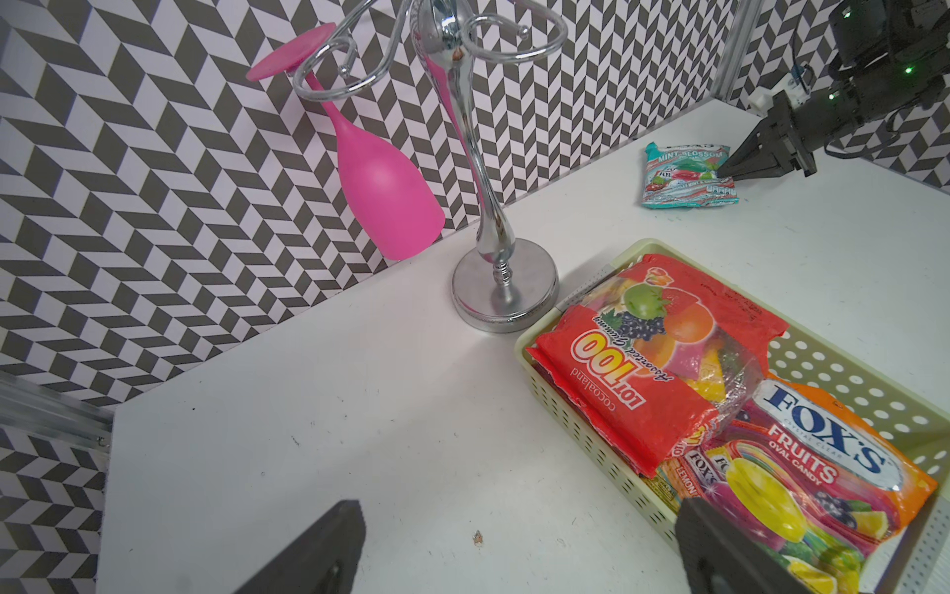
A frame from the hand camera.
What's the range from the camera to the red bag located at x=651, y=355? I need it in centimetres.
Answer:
26.6
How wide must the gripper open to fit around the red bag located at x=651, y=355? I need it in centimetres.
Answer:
17.1
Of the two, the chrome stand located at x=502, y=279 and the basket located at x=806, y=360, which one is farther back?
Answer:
chrome stand
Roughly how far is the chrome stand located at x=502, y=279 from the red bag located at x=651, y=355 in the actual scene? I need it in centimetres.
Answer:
22.1
